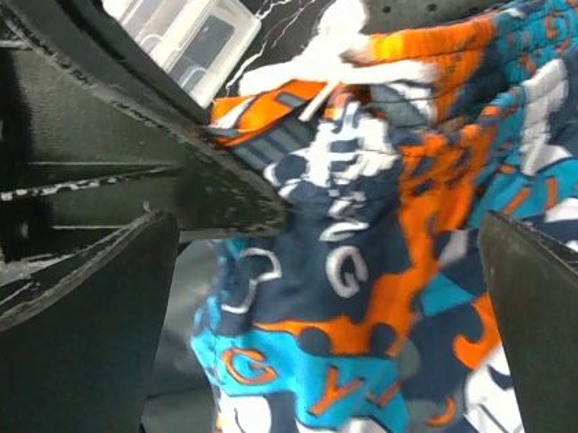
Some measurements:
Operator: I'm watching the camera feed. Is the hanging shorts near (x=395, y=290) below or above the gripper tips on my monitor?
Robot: The hanging shorts near (x=395, y=290) appears below the gripper tips in the camera image.
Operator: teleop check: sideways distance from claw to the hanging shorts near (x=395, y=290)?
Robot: For the hanging shorts near (x=395, y=290): 2 centimeters right.
